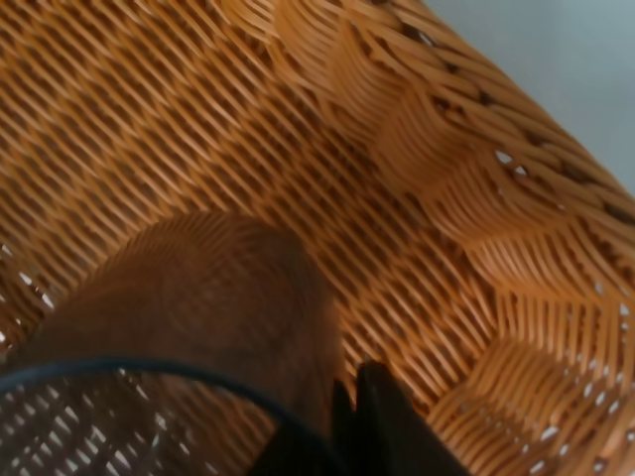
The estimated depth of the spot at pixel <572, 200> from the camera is 0.150 m.
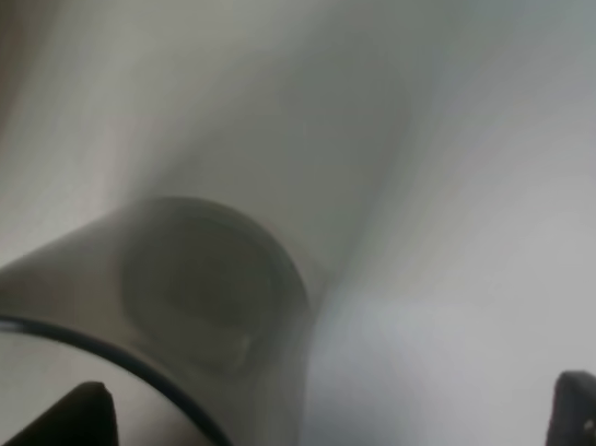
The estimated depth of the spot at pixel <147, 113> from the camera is 0.175 m.
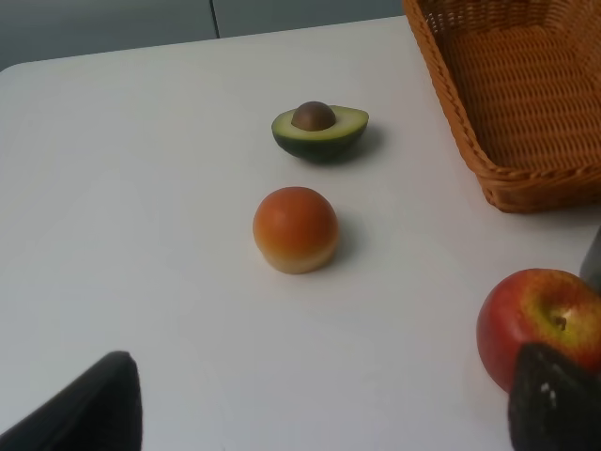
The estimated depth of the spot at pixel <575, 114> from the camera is 0.529 m.
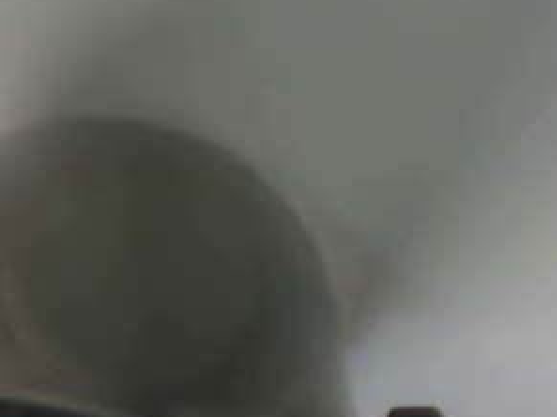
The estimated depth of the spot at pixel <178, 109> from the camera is 0.177 m.
